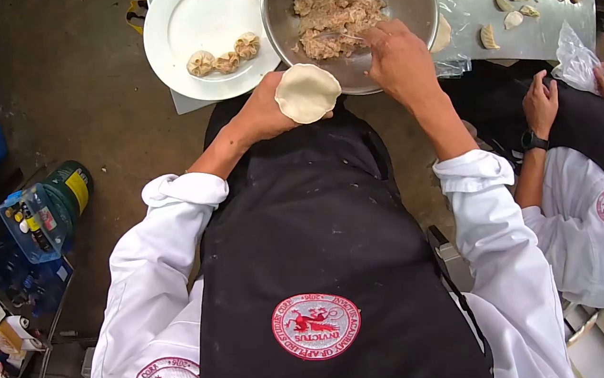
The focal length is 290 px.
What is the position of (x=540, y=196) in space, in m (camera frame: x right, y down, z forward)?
(0.550, 0.012, 0.513)

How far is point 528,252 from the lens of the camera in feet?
0.811

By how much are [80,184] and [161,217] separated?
1.341 meters

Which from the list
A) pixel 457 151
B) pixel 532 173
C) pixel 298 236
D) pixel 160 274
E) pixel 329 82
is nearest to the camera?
pixel 298 236

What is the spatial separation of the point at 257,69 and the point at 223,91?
0.243 ft

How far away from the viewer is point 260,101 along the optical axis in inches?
14.64

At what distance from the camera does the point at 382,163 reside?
21.78 inches

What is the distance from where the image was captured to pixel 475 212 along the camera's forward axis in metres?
0.321

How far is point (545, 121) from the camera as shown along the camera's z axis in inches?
18.56

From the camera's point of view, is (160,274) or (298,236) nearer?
(298,236)

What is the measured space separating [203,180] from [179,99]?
0.228 meters

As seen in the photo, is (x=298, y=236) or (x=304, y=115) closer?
(x=298, y=236)

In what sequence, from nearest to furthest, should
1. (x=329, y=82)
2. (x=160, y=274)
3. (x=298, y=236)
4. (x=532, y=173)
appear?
(x=298, y=236) < (x=160, y=274) < (x=329, y=82) < (x=532, y=173)

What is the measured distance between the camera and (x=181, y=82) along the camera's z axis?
0.467 m

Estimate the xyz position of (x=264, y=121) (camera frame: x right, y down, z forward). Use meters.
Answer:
(-0.049, -0.088, 0.376)

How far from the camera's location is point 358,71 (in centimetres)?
49.1

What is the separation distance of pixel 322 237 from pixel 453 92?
965mm

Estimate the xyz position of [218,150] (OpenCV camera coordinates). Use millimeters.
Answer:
(-110, -51, 376)

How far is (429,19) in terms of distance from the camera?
391 millimetres

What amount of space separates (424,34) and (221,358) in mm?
512

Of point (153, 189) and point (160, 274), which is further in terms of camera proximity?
point (153, 189)

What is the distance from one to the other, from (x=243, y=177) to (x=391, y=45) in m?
0.271

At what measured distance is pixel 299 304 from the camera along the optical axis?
0.693 feet
